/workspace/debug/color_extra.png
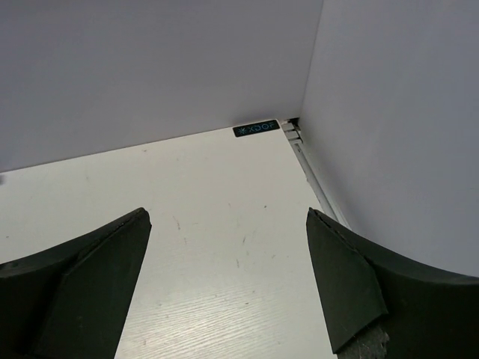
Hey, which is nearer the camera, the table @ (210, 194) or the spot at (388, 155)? spot at (388, 155)
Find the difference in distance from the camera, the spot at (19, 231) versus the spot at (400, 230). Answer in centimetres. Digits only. 9.1
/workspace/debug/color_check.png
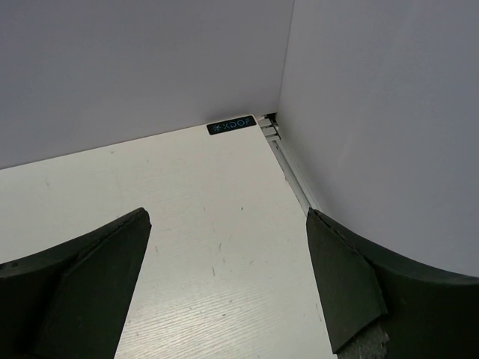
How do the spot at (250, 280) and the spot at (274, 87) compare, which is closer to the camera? spot at (250, 280)
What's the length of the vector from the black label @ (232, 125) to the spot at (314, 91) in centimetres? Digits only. 20.9
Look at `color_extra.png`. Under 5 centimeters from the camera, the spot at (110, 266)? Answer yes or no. No
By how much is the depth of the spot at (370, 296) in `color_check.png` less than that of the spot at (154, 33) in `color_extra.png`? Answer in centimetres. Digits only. 40.9
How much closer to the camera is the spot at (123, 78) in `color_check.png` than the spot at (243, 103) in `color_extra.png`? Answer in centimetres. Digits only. 14.3
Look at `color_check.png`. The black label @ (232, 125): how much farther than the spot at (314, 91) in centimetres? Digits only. 14.2
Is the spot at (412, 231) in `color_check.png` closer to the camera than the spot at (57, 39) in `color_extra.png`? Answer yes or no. Yes
